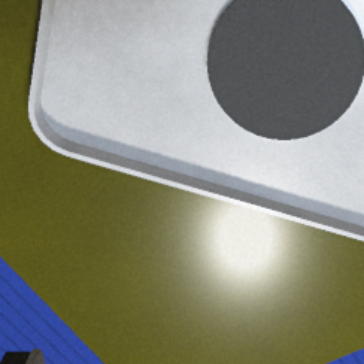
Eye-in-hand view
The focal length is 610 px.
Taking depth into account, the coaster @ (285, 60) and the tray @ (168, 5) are 7.0 cm apart.
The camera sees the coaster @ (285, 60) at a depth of 34.4 cm.
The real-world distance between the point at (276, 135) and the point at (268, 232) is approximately 7.3 cm.
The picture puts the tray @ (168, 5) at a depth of 34.2 cm.
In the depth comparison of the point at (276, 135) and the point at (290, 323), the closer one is the point at (276, 135).
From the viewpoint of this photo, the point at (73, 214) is 41.0 cm away.
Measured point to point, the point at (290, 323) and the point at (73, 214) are 17.3 cm apart.
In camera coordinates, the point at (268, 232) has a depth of 40.3 cm.
